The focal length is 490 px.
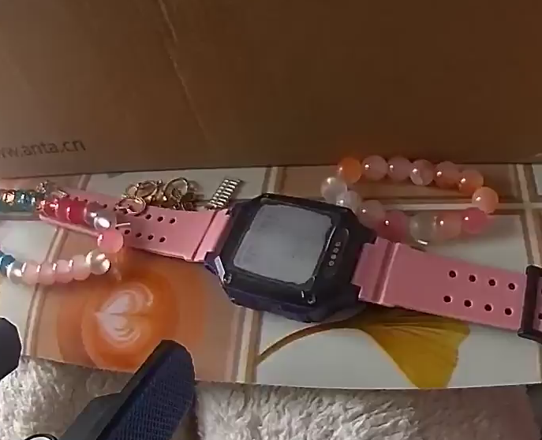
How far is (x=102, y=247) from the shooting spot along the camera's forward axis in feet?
0.626

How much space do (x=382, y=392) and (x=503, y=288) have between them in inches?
2.04

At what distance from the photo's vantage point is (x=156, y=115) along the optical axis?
0.601 feet

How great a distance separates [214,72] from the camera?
0.523 feet

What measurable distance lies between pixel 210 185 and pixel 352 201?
6.3 centimetres

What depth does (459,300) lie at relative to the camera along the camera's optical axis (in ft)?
0.463

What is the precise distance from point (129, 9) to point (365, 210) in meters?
0.107

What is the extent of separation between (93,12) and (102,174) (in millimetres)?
96

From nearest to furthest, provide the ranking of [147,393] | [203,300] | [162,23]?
[147,393] → [162,23] → [203,300]

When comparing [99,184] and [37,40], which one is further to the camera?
[99,184]

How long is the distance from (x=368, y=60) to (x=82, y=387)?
16.4cm

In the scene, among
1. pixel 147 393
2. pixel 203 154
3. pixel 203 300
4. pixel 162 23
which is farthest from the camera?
pixel 203 154

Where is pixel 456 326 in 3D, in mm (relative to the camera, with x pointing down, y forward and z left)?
(35, 144, -58)

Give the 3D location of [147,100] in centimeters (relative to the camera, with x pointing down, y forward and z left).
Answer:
(-4.4, 17.7, 4.8)

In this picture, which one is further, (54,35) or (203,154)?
(203,154)

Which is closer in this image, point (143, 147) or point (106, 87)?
point (106, 87)

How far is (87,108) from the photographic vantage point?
18.5 cm

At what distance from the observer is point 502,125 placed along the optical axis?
0.513ft

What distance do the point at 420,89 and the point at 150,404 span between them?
0.406ft

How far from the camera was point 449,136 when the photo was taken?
165 mm

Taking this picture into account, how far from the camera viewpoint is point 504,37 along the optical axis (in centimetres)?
12.5

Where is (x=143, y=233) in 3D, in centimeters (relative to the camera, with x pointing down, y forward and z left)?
(0.6, 19.5, 5.3)

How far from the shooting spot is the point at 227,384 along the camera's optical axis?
0.556 feet
